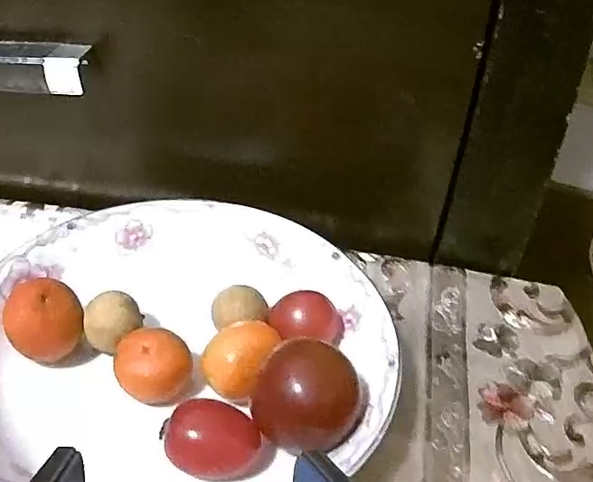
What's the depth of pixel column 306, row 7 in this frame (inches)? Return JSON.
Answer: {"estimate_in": 11.0}
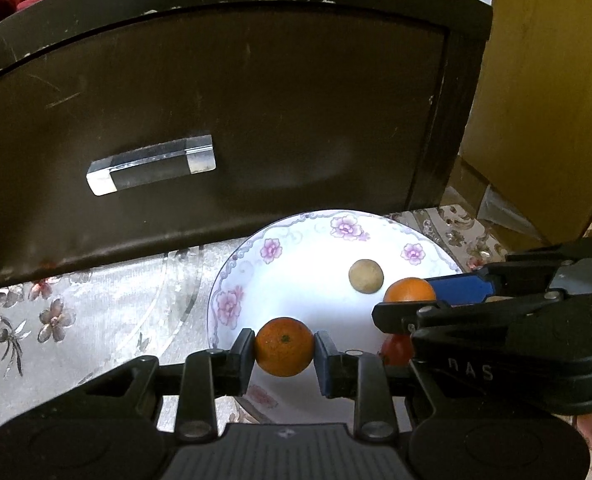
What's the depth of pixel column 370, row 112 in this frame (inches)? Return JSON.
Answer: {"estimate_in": 8.7}
